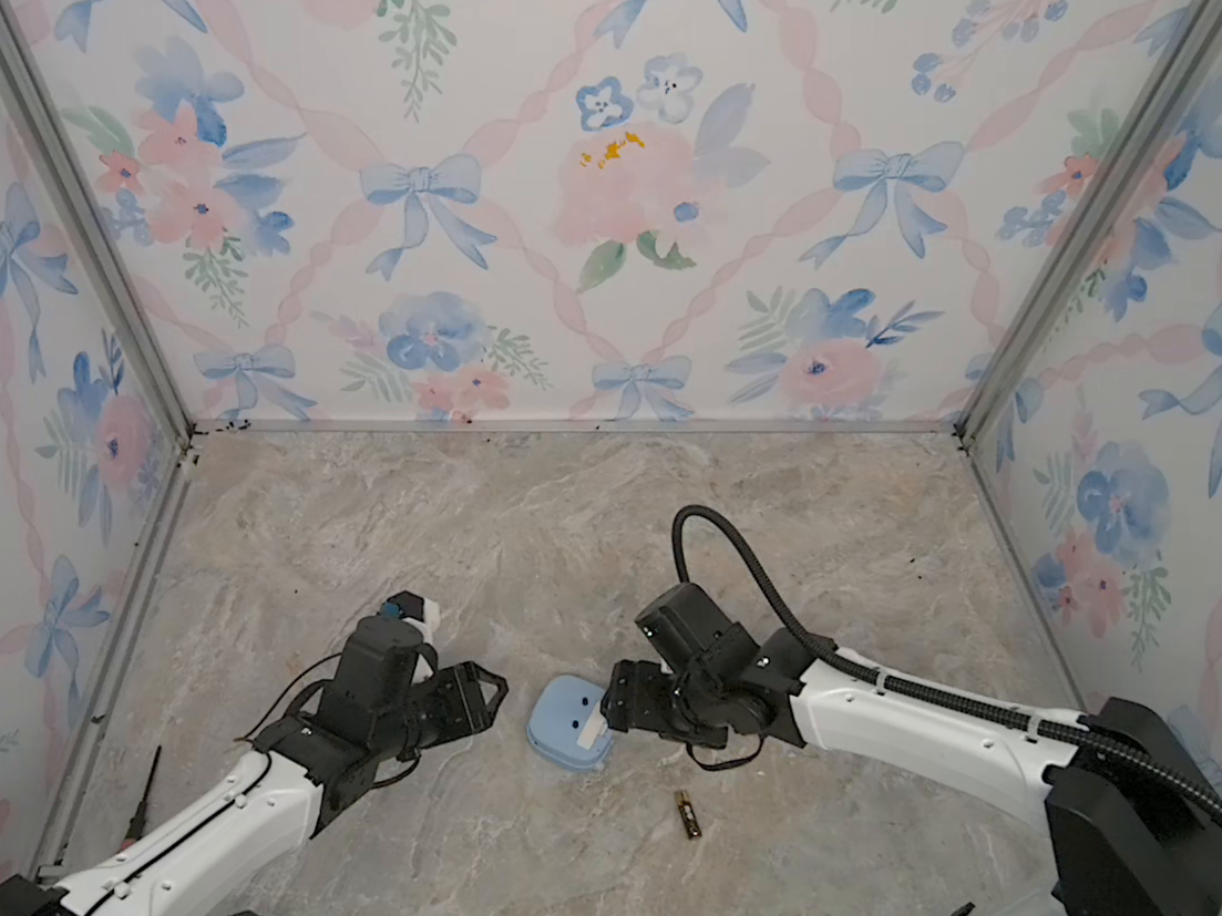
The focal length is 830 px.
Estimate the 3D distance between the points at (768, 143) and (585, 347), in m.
0.351
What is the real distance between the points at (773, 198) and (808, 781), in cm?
68.1
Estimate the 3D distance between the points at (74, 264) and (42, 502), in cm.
30.2
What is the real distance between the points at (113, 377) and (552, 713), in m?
0.728
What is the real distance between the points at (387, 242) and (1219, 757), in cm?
107.0
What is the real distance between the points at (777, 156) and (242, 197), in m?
0.637
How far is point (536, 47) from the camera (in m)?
0.872
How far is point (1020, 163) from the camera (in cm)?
95.2
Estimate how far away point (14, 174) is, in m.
0.889
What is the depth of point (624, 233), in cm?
103.3
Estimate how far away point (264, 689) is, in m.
0.968
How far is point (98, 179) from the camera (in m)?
0.965
